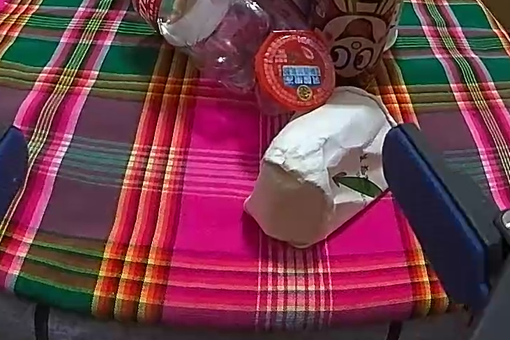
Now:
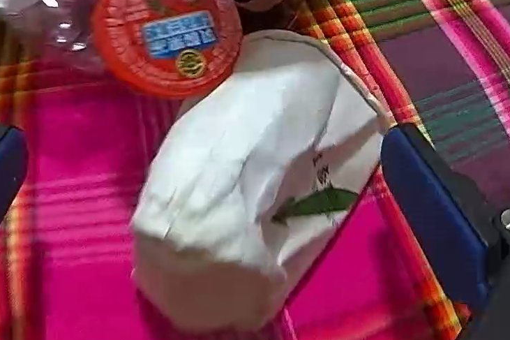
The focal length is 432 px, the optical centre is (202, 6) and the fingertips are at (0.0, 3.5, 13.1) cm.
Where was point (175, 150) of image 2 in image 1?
[289, 132]
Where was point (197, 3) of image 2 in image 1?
[313, 61]
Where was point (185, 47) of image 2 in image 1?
[303, 83]
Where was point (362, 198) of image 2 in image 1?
[383, 195]
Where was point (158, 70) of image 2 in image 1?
[286, 92]
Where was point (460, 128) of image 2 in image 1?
[456, 173]
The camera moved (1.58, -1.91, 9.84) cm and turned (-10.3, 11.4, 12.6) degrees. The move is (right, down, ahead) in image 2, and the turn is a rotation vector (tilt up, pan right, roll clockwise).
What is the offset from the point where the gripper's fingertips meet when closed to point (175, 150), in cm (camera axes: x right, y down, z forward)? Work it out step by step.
In image 1: (289, 132)
Lens distortion: small
Corrected for the turn = (289, 132) rotated by (10.3, -11.4, -12.6) degrees = (217, 38)
Parallax in y = 38 - 150 = -112 px
Pixels from centre = 38 - 6 = 32 px
Depth = (focal length × move down - pixels from centre × move ahead) / parallax = (432 × (-1.91) - 32 × 9.84) / (-112) = (-825.12 - 314.88) / (-112) = -1140 / (-112) = 10.2 cm
Right of the camera ≈ -0.7 cm
Down from the camera ≈ 3.6 cm
From the fingertips = (right, down, depth) - fingertips = (-0.7, 3.6, 10.2) - (0.0, 3.5, 13.1) = (-0.7, 0.1, -2.9) cm
Is that point where the fingertips would close? maybe
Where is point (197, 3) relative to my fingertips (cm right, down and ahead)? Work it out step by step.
In image 1: (313, 61)
Lens distortion: small
Corrected for the turn = (313, 61) rotated by (10.3, -11.4, -12.6) degrees = (226, -33)
Parallax in y = -33 - 3 = -36 px
Pixels from centre = -33 - 6 = -39 px
Depth = (focal length × move down - pixels from centre × move ahead) / parallax = (432 × (-1.91) - (-39) × 9.84) / (-36) = (-825.12 - (-383.76)) / (-36) = -441.36 / (-36) = 12.3 cm
Right of the camera = (x - centre x) × depth / focal length = (197 - 202) × 12.3 / 432 = -0.1 cm
Down from the camera = (y - centre y) × depth / focal length = (3 - 6) × 12.3 / 432 = -0.1 cm
From the fingertips = (right, down, depth) - fingertips = (-0.1, -0.1, 12.3) - (0.0, 3.5, 13.1) = (-0.1, -3.6, -0.8) cm
Is that point where the fingertips would close? no
